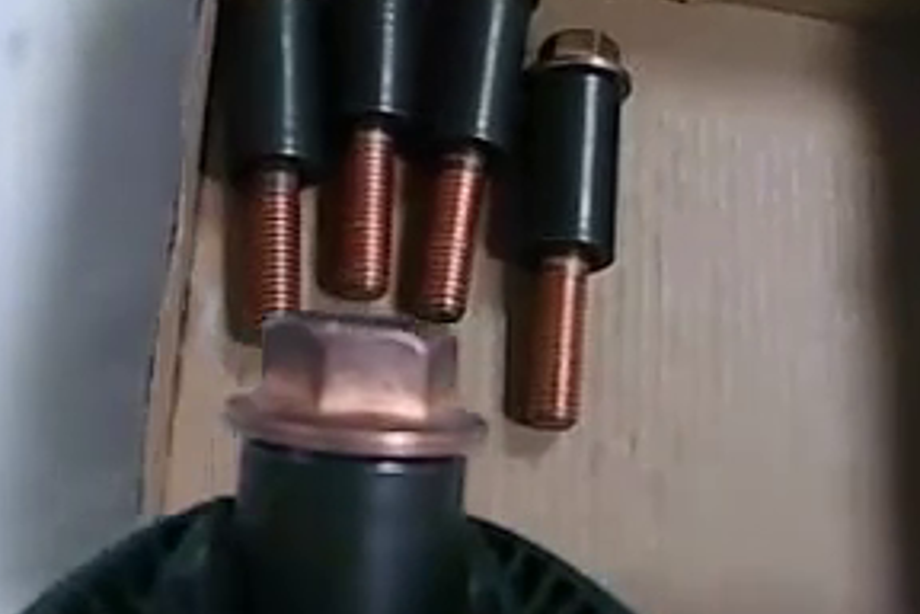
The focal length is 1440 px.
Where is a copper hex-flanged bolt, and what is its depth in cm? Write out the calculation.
Pixel: (579, 84)
Opposite edges: (558, 430), (579, 31)
Size in the image = sqrt((579 - 558)^2 + (430 - 31)^2) = 400 px
Real size: about 7.3 cm
Depth = focal length * real size / size in the image = 1440 * 7.3 / 400 = 26.3 cm
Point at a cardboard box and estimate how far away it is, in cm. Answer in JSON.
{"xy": [864, 462], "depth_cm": 26.5}
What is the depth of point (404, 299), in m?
0.26
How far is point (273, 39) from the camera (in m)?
0.26
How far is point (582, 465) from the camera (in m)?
0.26
